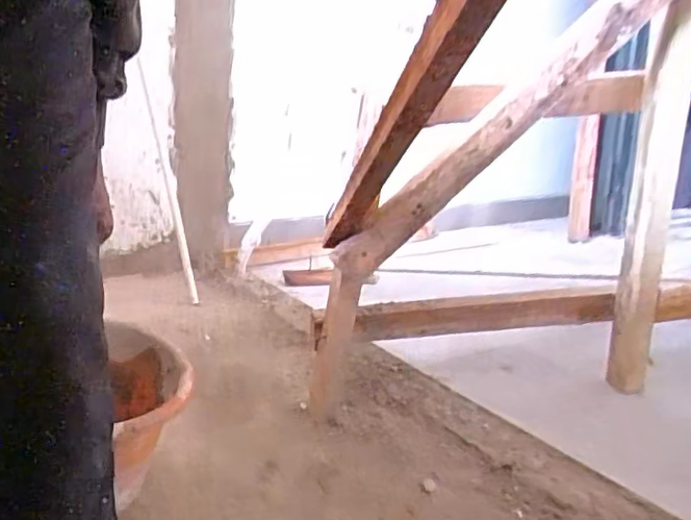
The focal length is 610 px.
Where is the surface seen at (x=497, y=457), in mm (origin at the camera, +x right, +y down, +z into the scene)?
(238, 320, 984)

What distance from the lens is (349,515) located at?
2.701 feet

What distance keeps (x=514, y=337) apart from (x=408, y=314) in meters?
0.363

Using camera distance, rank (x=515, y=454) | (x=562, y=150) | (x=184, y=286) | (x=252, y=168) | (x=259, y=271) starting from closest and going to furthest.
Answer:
(x=515, y=454) < (x=184, y=286) < (x=259, y=271) < (x=562, y=150) < (x=252, y=168)

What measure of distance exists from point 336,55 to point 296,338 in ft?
5.123

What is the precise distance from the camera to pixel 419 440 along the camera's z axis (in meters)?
1.030

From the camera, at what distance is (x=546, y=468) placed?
0.957 metres

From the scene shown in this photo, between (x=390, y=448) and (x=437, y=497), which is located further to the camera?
(x=390, y=448)

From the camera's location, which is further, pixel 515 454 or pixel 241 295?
pixel 241 295

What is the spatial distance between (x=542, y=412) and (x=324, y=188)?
4.579 ft

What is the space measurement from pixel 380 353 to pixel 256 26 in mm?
1744

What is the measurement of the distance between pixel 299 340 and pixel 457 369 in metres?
0.365

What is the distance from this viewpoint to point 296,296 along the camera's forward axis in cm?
160.6

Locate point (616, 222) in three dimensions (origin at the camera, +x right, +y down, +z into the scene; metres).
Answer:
(0.847, -0.098, 2.157)

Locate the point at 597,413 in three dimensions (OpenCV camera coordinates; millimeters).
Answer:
(484, 308, 1251)

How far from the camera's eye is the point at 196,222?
5.283ft

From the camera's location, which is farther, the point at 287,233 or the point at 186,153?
the point at 287,233

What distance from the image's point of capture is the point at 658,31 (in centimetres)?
99.4

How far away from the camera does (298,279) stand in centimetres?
167.0

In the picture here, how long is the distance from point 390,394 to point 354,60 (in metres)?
1.772

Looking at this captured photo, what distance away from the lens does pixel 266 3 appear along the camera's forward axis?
2538mm

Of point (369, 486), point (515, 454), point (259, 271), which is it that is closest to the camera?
point (369, 486)

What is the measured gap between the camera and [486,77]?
93.3 cm
